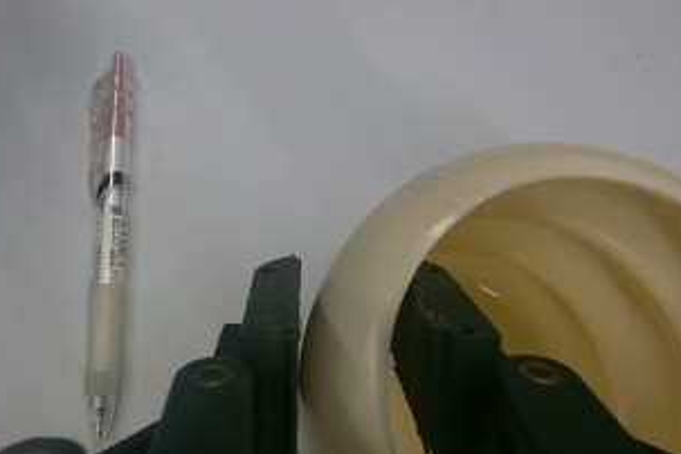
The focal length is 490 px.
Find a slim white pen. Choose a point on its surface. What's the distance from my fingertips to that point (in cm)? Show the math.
Where the fingertips would meet: at (341, 297), depth ≈ 11.2 cm
Slim white pen: at (113, 93), depth ≈ 19.0 cm
Forward = object depth − fingertip depth = 19.0 − 11.2 = 7.8 cm
Right of the fingertips ≈ -8.3 cm
Down from the fingertips ≈ -7.5 cm
Straight-line distance = √(forward² + right² + down²) = √(7.8² + (-8.3)² + (-7.5)²) = 13.6 cm
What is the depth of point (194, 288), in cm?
18.3
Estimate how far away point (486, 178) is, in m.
0.087
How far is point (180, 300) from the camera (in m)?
0.182
